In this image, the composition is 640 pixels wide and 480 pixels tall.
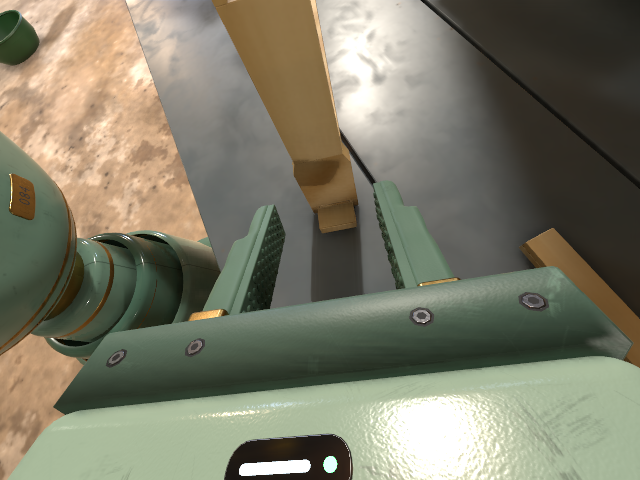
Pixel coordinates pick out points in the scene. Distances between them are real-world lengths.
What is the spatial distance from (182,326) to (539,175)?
0.770 feet

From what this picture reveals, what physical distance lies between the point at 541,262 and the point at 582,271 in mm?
20

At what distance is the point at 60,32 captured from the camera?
2121 millimetres

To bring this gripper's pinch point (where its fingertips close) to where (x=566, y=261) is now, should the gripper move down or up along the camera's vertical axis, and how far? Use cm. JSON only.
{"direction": "down", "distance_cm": 2.8}

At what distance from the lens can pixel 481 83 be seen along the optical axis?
232mm

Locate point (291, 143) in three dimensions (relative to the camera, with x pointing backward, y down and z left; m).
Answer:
(-0.146, -0.049, 0.014)

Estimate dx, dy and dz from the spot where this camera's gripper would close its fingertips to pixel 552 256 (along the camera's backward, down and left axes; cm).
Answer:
(-1.9, 2.6, -13.5)

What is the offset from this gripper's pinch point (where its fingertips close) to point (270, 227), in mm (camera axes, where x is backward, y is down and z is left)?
(18, 10, 27)

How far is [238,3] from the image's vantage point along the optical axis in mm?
86

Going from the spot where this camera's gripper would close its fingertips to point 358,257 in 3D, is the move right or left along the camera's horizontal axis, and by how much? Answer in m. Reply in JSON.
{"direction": "right", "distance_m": 0.024}

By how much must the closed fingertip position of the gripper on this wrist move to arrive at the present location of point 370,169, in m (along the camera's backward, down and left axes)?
(-0.075, -0.040, -0.036)

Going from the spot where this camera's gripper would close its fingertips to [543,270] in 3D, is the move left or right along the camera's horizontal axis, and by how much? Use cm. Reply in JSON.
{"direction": "right", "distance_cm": 4.3}

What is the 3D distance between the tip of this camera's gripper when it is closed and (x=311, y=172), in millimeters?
33

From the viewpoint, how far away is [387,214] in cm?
11.6

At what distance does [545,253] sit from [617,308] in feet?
0.139

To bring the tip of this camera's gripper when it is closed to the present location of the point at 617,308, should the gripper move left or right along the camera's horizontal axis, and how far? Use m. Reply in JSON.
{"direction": "right", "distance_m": 0.158}

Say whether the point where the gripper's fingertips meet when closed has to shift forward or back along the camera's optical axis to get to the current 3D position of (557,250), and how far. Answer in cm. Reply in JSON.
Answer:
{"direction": "forward", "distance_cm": 1.9}

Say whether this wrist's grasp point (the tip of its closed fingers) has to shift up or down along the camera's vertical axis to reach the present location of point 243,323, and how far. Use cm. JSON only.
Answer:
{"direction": "down", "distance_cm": 3.6}

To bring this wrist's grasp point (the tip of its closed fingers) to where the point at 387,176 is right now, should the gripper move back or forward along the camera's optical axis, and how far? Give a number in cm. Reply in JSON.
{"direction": "forward", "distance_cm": 7.0}

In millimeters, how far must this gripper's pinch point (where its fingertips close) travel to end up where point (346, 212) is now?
59
